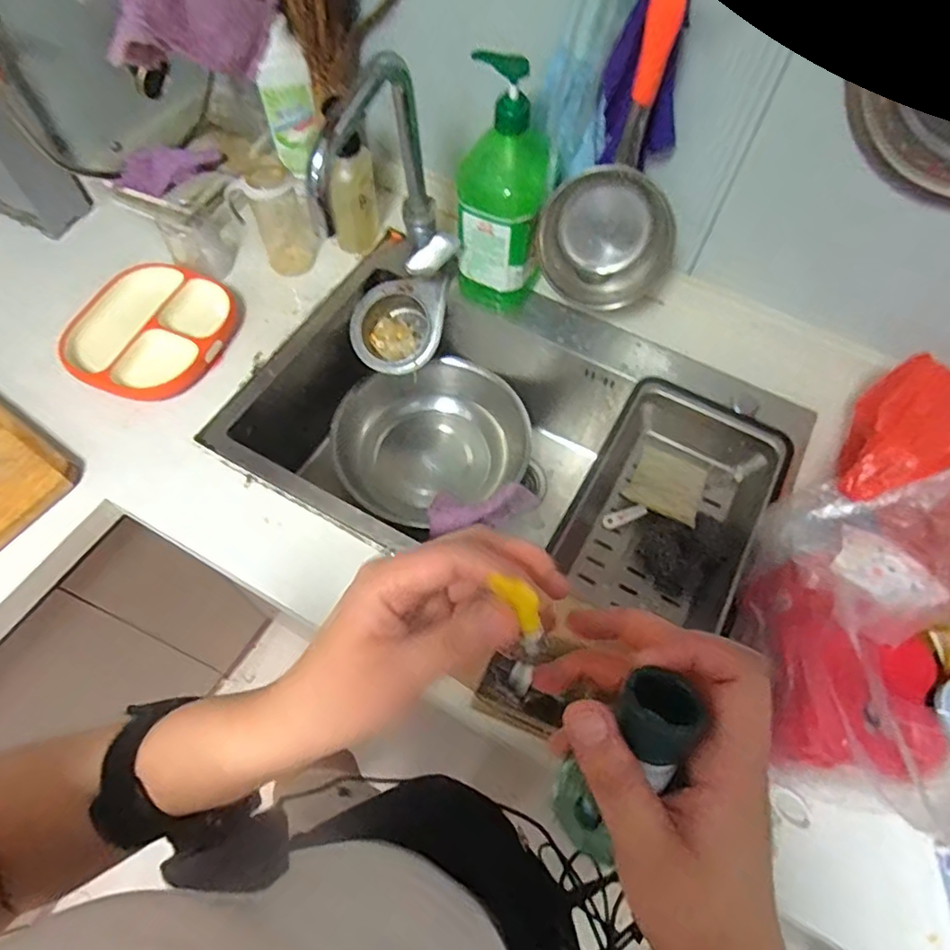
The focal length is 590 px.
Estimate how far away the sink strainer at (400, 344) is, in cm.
87.2
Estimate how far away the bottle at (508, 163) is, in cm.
71.7
